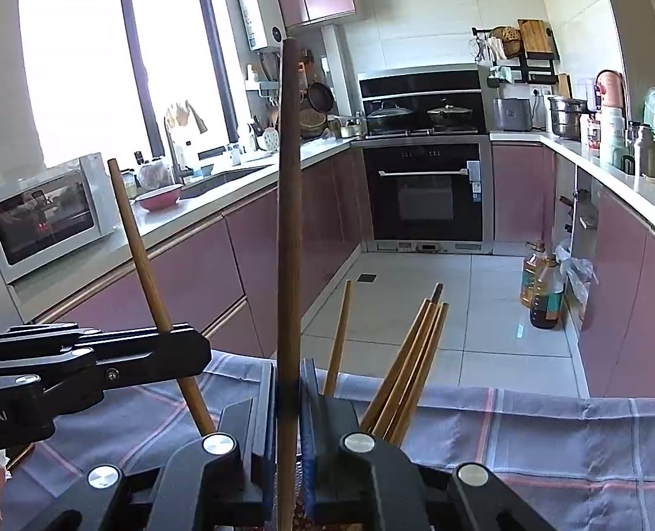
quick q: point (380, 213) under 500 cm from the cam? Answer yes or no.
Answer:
yes
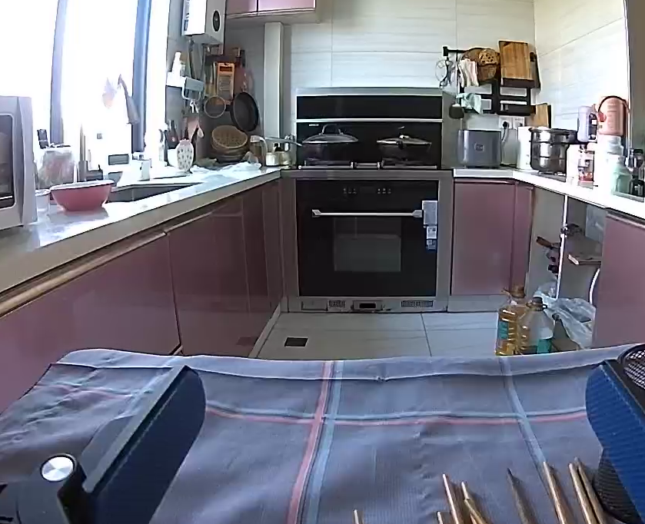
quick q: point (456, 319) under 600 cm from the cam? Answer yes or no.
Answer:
yes
